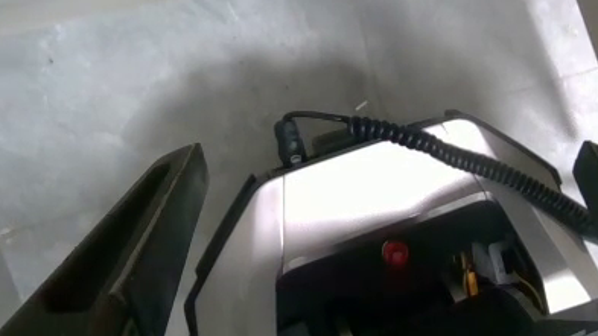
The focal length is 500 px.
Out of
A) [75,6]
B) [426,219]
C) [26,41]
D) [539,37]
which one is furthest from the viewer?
[539,37]

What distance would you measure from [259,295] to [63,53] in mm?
392

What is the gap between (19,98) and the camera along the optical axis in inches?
25.41

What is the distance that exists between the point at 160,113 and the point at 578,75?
63.5 cm

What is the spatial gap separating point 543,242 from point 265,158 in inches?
14.88

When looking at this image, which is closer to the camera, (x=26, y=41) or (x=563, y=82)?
(x=26, y=41)

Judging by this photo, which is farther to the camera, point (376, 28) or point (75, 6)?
point (376, 28)

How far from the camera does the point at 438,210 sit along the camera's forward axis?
508 millimetres

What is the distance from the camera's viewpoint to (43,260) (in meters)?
0.685

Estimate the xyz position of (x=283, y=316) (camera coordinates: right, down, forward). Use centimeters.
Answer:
(-1.5, 15.6, 51.4)

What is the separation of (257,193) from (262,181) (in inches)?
0.49

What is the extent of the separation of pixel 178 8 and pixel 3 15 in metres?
0.268

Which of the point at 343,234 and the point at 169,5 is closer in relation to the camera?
the point at 343,234

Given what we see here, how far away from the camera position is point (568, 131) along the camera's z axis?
2.489 feet

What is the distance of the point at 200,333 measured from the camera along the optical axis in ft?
1.687

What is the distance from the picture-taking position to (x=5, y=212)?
666 mm

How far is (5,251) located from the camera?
676mm

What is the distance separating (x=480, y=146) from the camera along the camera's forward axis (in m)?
0.498

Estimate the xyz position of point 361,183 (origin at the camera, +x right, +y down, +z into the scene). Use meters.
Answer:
(0.062, 0.016, 0.486)

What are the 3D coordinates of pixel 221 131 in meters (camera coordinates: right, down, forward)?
(-0.103, -0.048, 0.688)

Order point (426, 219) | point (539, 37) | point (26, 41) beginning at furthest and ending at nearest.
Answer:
point (539, 37) → point (26, 41) → point (426, 219)

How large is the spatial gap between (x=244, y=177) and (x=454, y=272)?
1.037 ft

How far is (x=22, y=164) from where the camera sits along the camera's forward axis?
0.659m
